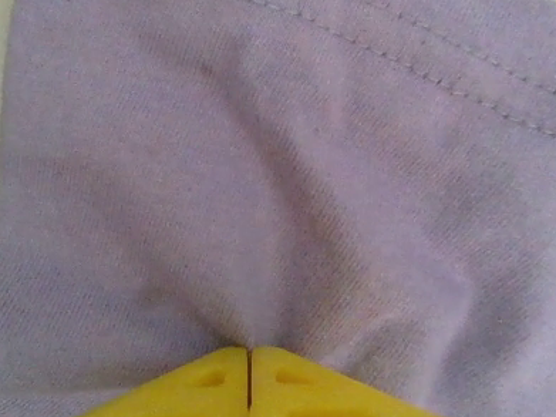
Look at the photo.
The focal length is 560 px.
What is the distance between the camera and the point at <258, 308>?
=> Roughly 94 mm.
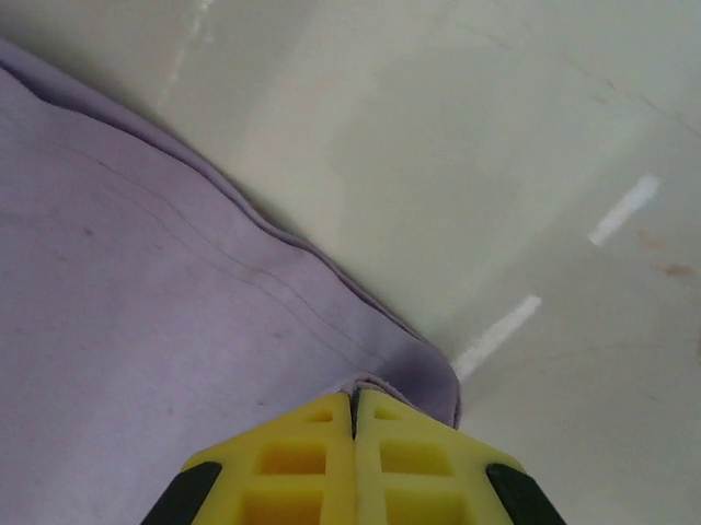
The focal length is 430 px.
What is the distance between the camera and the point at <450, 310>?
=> Roughly 124 mm.
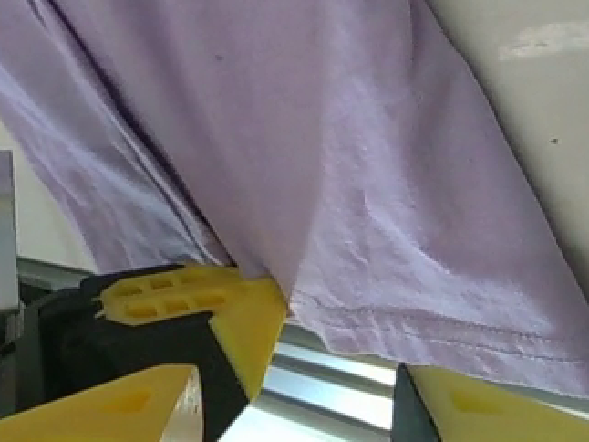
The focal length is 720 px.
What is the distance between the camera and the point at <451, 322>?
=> Roughly 213 mm.
